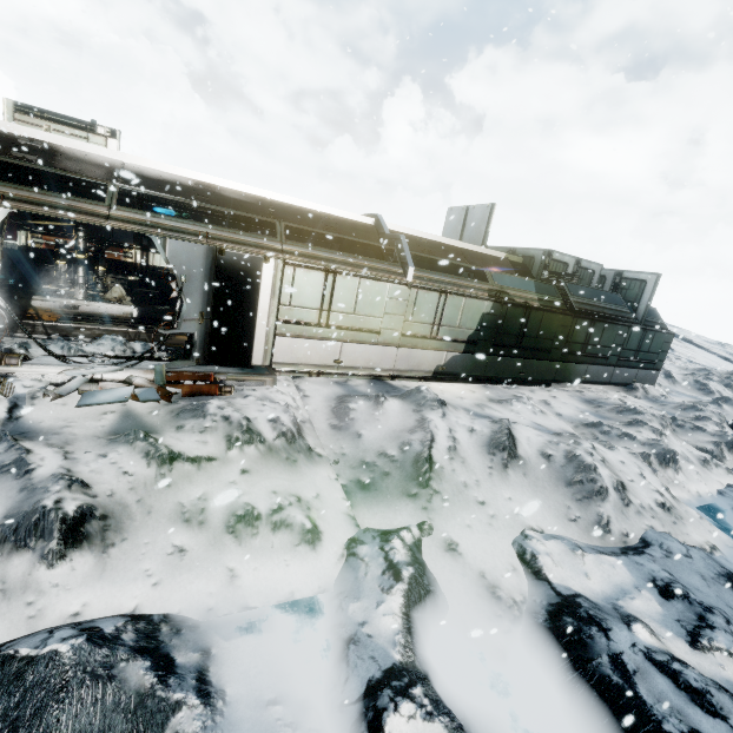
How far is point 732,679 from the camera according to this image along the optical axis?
14.8 ft

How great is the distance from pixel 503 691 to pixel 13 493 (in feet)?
20.0

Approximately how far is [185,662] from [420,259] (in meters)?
15.8

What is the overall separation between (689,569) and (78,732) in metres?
8.53

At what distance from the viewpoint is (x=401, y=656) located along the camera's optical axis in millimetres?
4055

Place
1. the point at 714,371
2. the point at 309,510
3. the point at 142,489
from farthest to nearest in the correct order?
the point at 714,371, the point at 309,510, the point at 142,489

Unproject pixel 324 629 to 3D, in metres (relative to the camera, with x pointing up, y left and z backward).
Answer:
(-3.14, 0.50, -4.50)

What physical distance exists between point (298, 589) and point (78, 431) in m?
4.19

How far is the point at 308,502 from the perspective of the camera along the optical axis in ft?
19.4

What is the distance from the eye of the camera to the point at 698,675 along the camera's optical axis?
4.24 metres

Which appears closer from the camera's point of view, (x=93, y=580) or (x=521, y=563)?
(x=93, y=580)

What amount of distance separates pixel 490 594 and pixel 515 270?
12868 mm

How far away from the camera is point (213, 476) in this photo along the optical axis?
18.4 feet

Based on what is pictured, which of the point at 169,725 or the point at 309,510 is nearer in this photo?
the point at 169,725

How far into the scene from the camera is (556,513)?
7.26 metres

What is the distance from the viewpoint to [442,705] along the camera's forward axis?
3643mm

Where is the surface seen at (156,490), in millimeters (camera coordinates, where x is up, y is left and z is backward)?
(-1685, 2859, -5099)

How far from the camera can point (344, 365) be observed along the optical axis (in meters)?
10.5

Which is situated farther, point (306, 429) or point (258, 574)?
point (306, 429)

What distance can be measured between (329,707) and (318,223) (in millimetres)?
10867

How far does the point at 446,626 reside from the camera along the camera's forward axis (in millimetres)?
4859

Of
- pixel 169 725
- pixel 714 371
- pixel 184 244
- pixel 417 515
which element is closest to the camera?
pixel 169 725

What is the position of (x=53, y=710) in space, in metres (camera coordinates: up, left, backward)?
(-2.64, 2.41, -2.88)
